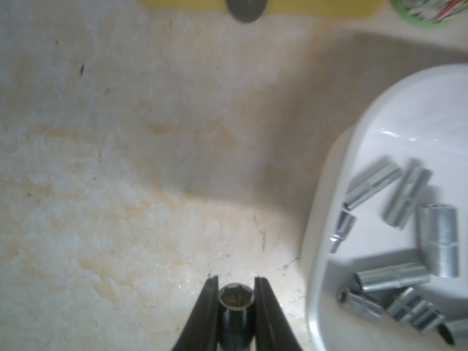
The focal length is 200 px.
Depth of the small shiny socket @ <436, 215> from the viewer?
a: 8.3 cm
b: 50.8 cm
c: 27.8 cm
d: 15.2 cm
d
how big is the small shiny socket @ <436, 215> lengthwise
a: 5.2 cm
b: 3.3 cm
a
